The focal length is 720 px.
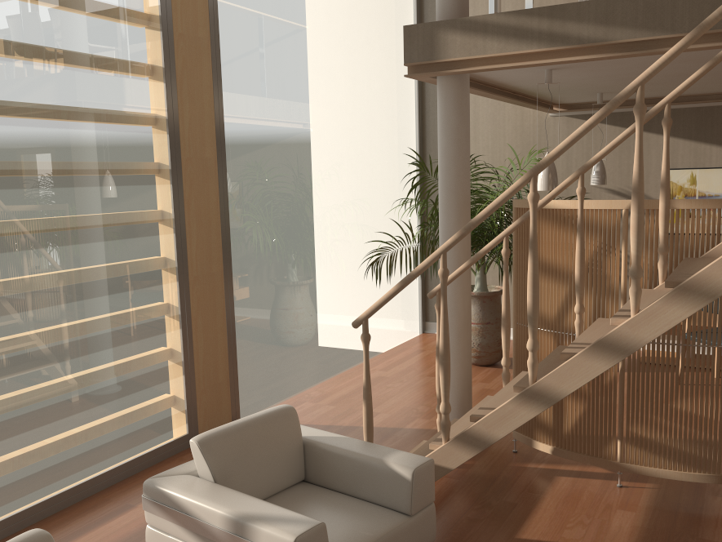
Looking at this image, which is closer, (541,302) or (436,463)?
(436,463)

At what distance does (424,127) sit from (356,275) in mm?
2156

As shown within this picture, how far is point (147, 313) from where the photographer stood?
459 centimetres

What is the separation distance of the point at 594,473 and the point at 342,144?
3.67 metres

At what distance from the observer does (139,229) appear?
4.51 m

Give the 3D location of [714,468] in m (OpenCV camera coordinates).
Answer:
(1.92, 1.08, 3.90)

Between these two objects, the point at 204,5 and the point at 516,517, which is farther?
the point at 204,5

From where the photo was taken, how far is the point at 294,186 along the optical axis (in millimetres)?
5994

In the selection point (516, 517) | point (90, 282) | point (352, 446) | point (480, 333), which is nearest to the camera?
point (352, 446)

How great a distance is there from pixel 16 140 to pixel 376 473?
248cm

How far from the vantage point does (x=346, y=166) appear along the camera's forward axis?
264 inches

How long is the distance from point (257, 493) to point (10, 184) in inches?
80.0

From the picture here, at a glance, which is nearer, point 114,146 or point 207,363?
point 114,146

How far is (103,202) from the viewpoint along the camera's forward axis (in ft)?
14.0

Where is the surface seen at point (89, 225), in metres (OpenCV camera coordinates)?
(-1.56, -0.26, 4.17)

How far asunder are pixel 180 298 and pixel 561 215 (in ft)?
8.22

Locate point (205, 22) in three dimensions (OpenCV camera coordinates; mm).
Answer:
(-1055, -1691, 4967)

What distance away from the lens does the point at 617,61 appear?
455 cm

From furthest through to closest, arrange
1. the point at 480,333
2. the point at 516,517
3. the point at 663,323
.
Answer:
the point at 480,333 → the point at 516,517 → the point at 663,323

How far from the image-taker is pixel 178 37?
15.6 feet

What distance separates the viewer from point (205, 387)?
16.7 feet

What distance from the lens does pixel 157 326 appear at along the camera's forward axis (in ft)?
15.3

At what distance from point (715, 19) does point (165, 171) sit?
3.28 metres
